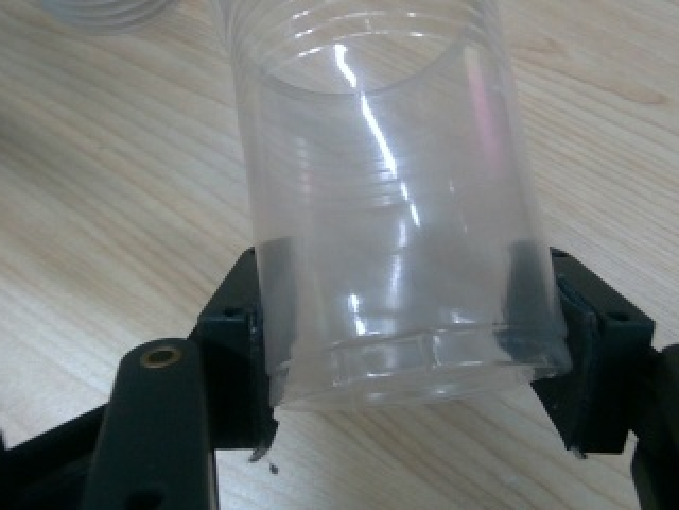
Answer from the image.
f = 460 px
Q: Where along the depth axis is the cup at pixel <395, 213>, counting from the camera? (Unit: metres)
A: 0.071 m.
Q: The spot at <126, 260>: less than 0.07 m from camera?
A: No.
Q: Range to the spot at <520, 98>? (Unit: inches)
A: 7.4 in.
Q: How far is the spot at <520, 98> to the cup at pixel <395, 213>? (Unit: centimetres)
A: 14.6 cm.
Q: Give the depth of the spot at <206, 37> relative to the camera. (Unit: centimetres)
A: 19.8 cm.
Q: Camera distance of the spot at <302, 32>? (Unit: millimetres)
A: 81 mm.
